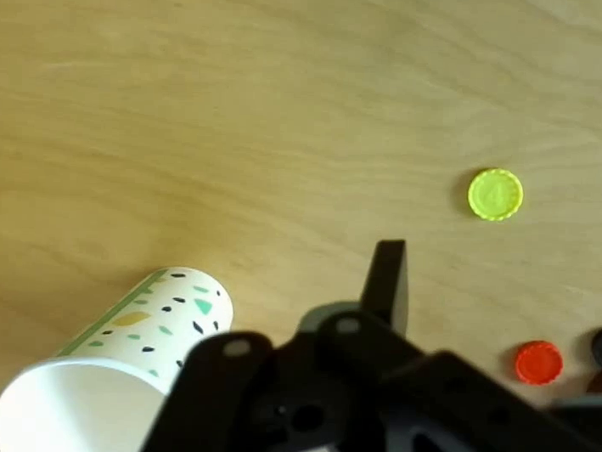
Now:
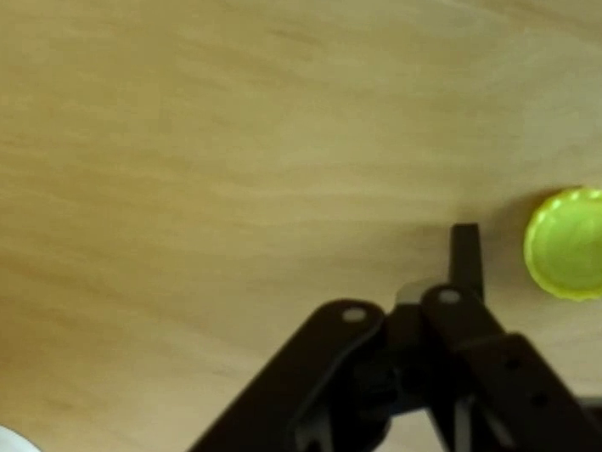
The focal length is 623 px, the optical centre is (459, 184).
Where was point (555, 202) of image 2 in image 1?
[484, 174]
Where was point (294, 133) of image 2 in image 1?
[362, 138]
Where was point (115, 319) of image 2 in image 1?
[270, 222]
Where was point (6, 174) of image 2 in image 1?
[229, 151]
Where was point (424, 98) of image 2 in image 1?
[421, 125]
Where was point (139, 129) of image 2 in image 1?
[293, 134]
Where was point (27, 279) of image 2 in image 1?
[231, 201]
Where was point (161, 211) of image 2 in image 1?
[298, 171]
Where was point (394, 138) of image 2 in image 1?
[407, 142]
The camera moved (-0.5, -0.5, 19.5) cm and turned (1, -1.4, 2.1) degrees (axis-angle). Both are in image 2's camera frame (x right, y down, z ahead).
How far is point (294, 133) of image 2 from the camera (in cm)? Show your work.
In image 1: (362, 138)
Lens distortion: small
Without the rotation = (362, 138) rotated by (-1, 1.4, -2.1) degrees = (376, 152)
Disparity in x = 376 − 294 = 82 px
Pixels from centre = 376 − 459 = -83 px
Depth = (focal length × move right − pixels from centre × move ahead) ÷ disparity = (623 × (-0.5) − (-83) × 19.5) ÷ 82 = (-311.5 − (-1618.5)) ÷ 82 = 1307 ÷ 82 = 15.9 cm
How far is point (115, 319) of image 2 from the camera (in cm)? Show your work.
In image 1: (270, 222)
Lens distortion: small
Without the rotation = (270, 222) rotated by (-1, 1.4, -2.1) degrees = (288, 239)
Disparity in x = 288 − 115 = 173 px
Pixels from centre = 288 − 459 = -171 px
Depth = (focal length × move right − pixels from centre × move ahead) ÷ disparity = (623 × (-0.5) − (-171) × 19.5) ÷ 173 = (-311.5 − (-3334.5)) ÷ 173 = 3023 ÷ 173 = 17.5 cm
